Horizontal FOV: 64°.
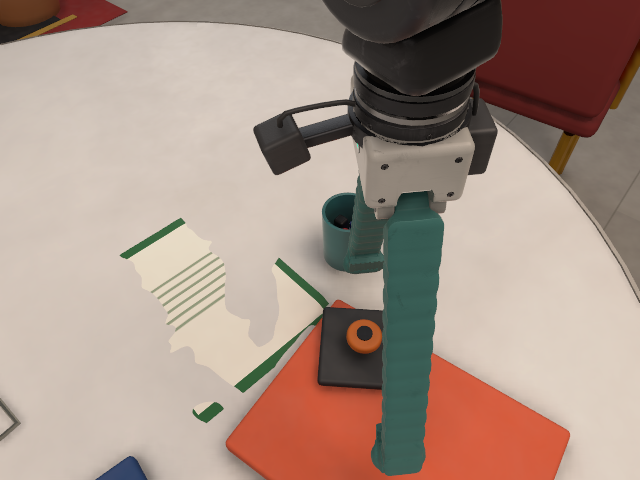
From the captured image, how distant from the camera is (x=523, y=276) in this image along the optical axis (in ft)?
2.263

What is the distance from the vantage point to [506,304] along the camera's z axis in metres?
0.663

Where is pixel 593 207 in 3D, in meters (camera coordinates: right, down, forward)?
(0.949, -0.113, 1.773)

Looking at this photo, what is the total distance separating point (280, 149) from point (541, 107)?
3.999 ft

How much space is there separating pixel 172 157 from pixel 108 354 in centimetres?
35.5

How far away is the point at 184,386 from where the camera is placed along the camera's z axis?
598 mm

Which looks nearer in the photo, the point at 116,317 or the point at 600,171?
the point at 116,317

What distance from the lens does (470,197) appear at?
0.782 metres

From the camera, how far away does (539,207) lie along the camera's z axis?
76.8 centimetres

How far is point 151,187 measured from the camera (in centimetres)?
80.3

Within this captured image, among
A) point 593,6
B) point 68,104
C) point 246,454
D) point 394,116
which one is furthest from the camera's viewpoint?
point 593,6

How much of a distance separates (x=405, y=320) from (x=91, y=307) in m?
0.483

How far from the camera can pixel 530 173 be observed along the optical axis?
81.3 centimetres

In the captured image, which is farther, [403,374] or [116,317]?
[116,317]

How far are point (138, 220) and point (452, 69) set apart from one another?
2.039 ft

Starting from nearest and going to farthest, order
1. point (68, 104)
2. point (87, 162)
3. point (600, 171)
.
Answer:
point (87, 162) < point (68, 104) < point (600, 171)

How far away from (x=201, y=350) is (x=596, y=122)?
112.8 centimetres

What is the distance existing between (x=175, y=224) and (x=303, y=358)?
0.977 feet

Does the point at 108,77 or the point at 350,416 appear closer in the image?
the point at 350,416

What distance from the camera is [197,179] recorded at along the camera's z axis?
81.3 centimetres

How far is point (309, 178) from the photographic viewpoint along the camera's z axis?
2.663 ft

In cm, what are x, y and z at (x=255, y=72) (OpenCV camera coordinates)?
(-12.6, -32.7, 99.6)

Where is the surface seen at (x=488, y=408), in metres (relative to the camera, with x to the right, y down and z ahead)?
(0.184, 0.184, 0.558)
